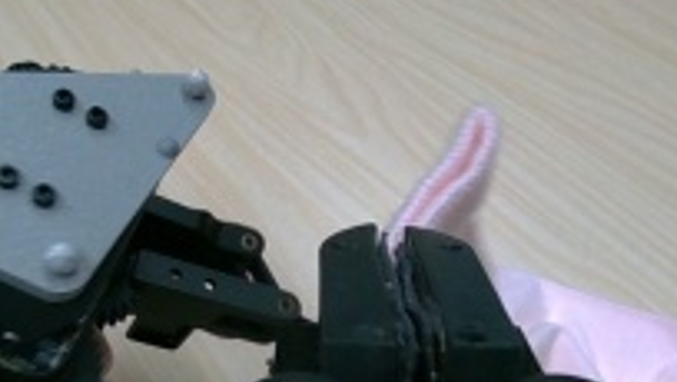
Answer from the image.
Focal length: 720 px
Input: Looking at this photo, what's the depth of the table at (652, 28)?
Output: 17.3 in.
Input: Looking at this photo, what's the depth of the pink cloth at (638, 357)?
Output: 11.3 in.
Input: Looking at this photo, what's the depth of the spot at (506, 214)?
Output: 13.7 in.
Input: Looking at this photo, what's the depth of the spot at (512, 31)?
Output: 17.4 in.
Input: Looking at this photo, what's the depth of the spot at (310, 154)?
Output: 14.9 in.
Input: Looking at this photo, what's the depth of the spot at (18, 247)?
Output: 5.3 in.
